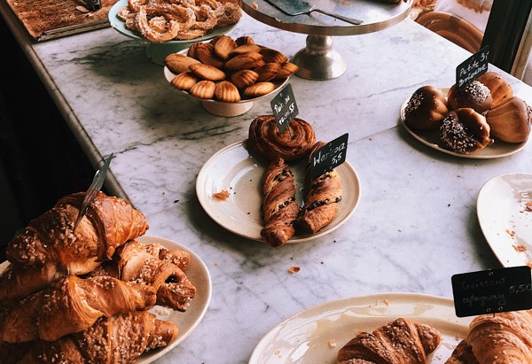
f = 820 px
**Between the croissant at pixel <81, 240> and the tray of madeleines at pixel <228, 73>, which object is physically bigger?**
the tray of madeleines

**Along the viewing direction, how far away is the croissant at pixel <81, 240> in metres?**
1.05m

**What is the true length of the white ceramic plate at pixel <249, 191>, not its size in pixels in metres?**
0.26m

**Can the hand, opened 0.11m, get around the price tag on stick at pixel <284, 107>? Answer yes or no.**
yes

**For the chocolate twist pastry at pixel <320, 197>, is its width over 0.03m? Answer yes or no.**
yes

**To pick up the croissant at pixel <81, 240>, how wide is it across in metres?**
0.10m

